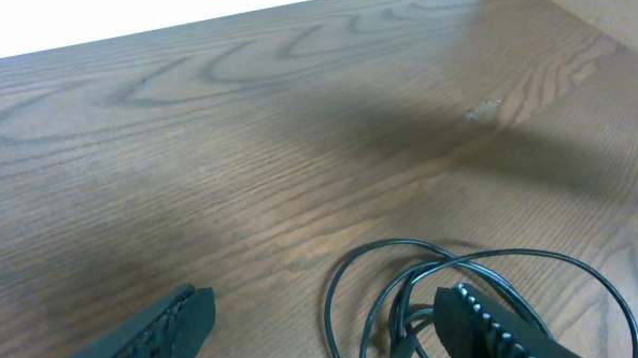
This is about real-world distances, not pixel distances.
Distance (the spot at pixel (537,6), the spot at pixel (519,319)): 87.6 cm
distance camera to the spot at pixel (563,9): 75.0 cm
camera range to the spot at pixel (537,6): 72.8 cm
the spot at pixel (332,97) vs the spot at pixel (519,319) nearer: the spot at pixel (519,319)
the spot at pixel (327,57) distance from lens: 46.2 cm
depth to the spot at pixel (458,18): 61.5 cm
